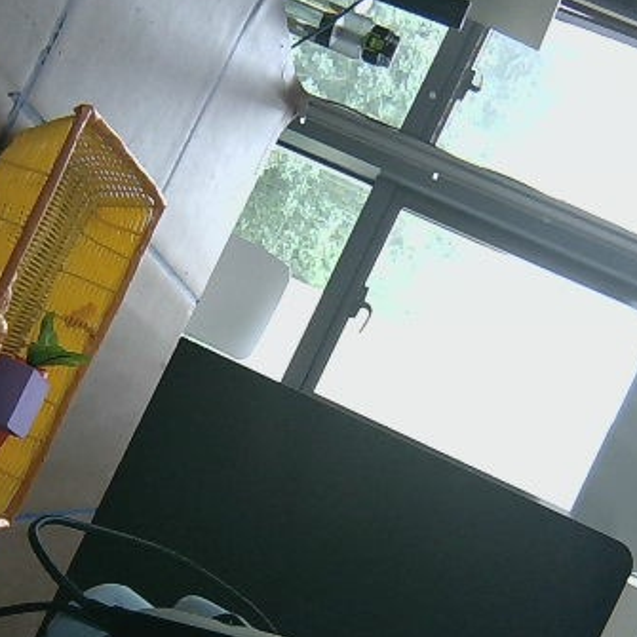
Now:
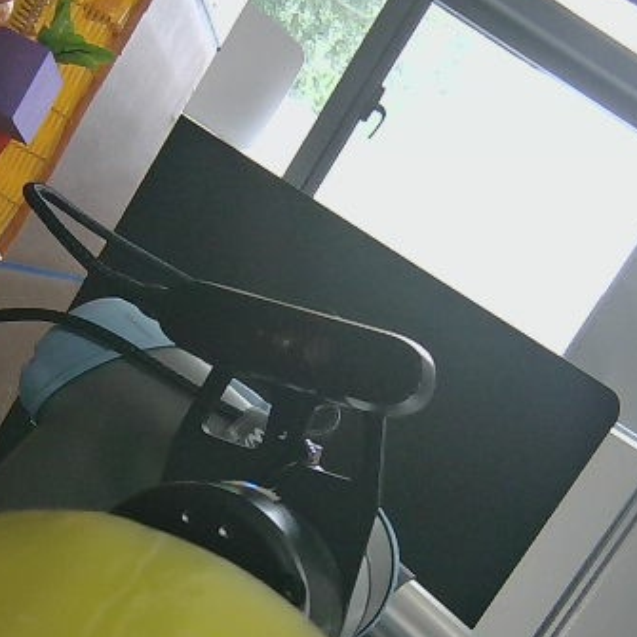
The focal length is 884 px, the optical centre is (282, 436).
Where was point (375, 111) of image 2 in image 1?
[362, 308]
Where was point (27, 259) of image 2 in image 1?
[40, 508]
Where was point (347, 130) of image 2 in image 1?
[338, 326]
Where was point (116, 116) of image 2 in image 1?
[109, 379]
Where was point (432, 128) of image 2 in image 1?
[416, 317]
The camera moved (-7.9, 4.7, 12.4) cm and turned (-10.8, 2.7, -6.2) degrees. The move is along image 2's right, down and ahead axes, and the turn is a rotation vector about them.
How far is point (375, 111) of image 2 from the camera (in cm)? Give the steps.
In image 1: (362, 308)
Lens distortion: small
With the camera's turn undone = (362, 308) rotated by (10.8, -2.7, 6.2) degrees = (346, 140)
Disparity in x = 346 - 375 = -29 px
Pixels from centre = 346 - 282 = 64 px
Depth = (focal length * move right - pixels from centre * move ahead) / disparity = (884 * (-7.9) - 64 * 12.4) / (-29) = (-6983.6 - 793.6) / (-29) = -7777.2 / (-29) = 268.2 cm
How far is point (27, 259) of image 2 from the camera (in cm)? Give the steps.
In image 1: (40, 508)
Lens distortion: small
With the camera's turn undone = (40, 508) rotated by (10.8, -2.7, 6.2) degrees = (-4, 311)
Disparity in y = 311 - 259 = 52 px
Pixels from centre = 311 - 436 = -125 px
Depth = (focal length * move down - pixels from centre * move ahead) / disparity = (884 * 4.7 - (-125) * 12.4) / 52 = (4154.8 - (-1550)) / 52 = 5704.8 / 52 = 109.7 cm
